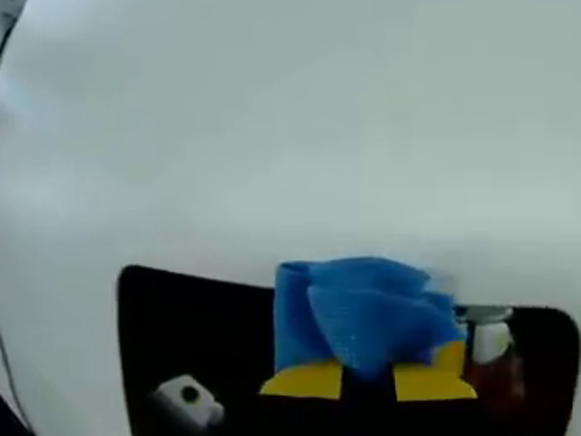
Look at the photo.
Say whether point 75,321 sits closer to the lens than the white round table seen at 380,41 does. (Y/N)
N

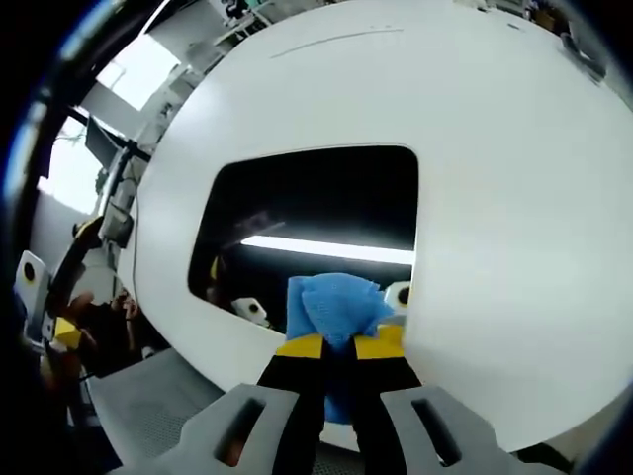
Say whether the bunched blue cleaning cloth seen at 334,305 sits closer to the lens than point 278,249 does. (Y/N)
Y

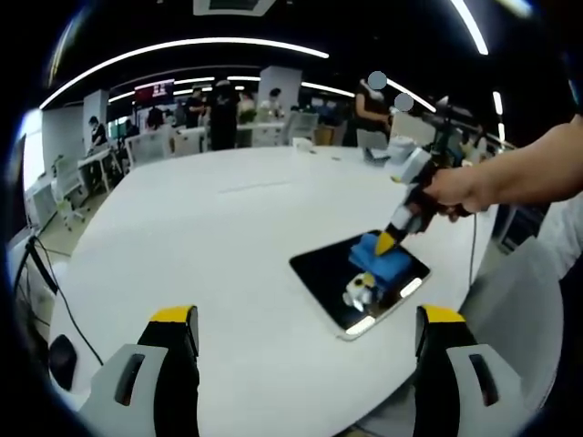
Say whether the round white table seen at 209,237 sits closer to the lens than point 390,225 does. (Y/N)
N

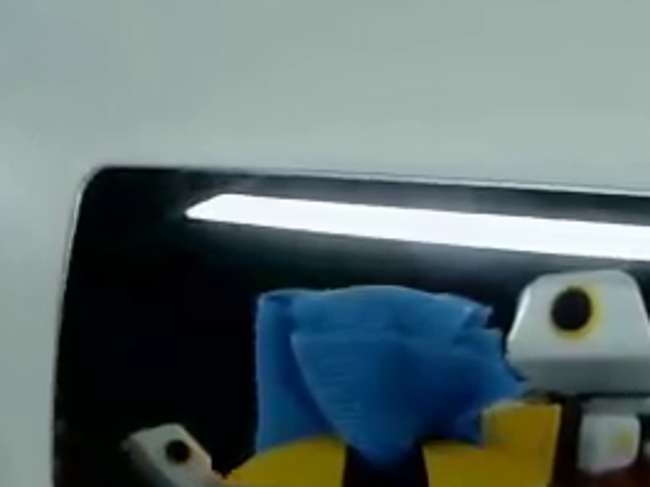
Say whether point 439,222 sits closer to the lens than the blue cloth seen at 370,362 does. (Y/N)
N

